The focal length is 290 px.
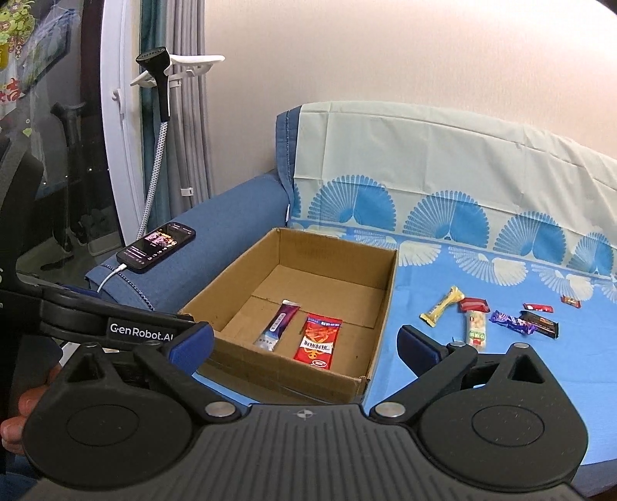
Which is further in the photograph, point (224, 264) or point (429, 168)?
point (429, 168)

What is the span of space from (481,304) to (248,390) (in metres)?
0.530

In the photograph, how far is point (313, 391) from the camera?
33.9 cm

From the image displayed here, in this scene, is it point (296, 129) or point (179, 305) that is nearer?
point (179, 305)

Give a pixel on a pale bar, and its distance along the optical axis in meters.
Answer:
(476, 331), 0.492 meters

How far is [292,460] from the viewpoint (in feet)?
0.139

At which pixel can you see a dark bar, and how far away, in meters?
[540, 326], 0.491 meters

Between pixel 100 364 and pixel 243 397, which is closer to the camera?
pixel 100 364

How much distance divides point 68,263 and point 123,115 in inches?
33.72

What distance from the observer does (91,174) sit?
1.045 meters

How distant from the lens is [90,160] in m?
1.013

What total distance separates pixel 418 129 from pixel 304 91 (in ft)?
1.480

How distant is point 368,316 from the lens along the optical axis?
548mm

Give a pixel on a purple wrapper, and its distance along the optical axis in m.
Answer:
[511,321], 0.515 m

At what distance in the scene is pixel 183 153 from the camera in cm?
92.4

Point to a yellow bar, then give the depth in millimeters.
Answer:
(442, 306), 565 millimeters

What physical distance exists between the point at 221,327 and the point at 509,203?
2.747ft

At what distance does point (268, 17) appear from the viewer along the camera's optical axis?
0.817 meters

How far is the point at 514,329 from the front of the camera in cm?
51.2

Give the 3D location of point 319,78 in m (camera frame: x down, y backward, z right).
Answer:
(-0.638, -0.886, 0.047)

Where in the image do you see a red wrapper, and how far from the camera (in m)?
(474, 305), 0.575 m

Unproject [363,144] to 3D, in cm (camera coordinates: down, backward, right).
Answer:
(-33.7, -80.0, 16.9)
